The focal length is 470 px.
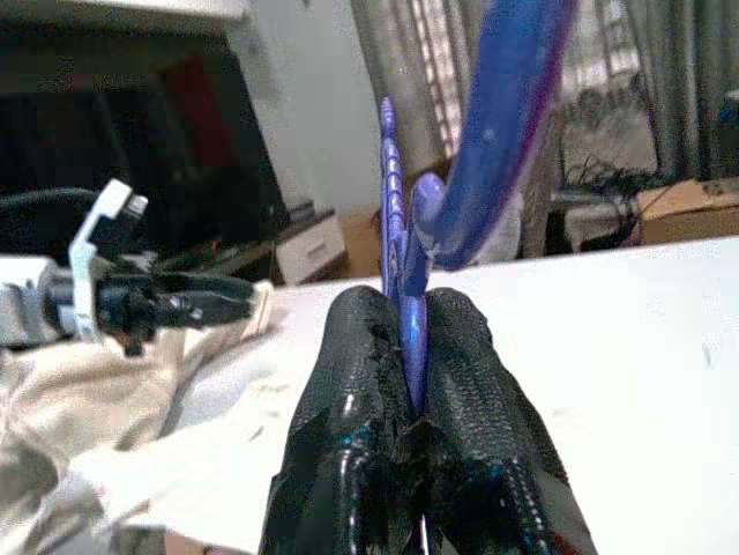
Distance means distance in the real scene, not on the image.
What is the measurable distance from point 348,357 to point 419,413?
0.52 inches

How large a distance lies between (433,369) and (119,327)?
14.58 inches

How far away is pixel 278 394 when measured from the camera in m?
0.488

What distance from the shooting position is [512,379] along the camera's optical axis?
2.79 inches

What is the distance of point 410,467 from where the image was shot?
0.061 meters

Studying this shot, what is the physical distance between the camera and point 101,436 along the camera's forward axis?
42.7 cm

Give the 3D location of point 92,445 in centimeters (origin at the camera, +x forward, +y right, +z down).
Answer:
(41.5, -24.2, 15.2)

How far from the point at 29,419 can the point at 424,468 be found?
0.461m

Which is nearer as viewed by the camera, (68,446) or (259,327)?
(68,446)

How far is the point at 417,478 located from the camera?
0.205ft

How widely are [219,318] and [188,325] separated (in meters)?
0.025

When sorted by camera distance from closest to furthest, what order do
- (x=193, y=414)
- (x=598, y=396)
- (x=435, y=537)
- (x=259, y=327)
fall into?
(x=435, y=537) → (x=598, y=396) → (x=193, y=414) → (x=259, y=327)

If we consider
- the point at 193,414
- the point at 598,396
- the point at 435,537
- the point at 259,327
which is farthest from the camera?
the point at 259,327

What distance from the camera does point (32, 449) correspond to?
15.67 inches

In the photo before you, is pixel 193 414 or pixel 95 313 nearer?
pixel 95 313

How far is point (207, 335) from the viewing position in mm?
626

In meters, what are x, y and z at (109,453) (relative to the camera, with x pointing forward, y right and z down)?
(0.392, -0.216, 0.151)

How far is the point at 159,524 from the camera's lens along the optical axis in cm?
32.6

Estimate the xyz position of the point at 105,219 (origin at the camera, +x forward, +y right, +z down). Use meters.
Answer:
(0.348, -0.194, -0.041)

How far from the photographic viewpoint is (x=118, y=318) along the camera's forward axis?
14.56 inches

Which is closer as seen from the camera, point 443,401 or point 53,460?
point 443,401

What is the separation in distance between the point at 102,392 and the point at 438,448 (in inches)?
20.42

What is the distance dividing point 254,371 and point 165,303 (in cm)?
21.8
